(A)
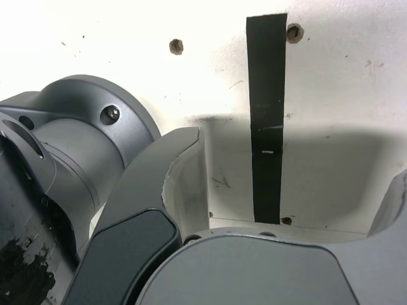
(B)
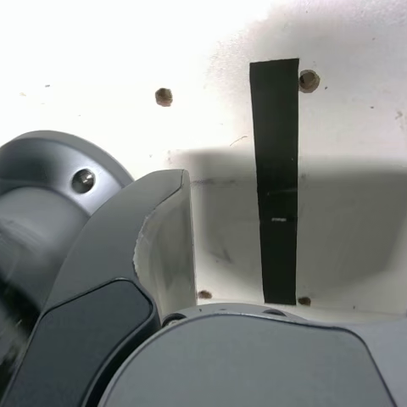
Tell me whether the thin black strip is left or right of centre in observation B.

right

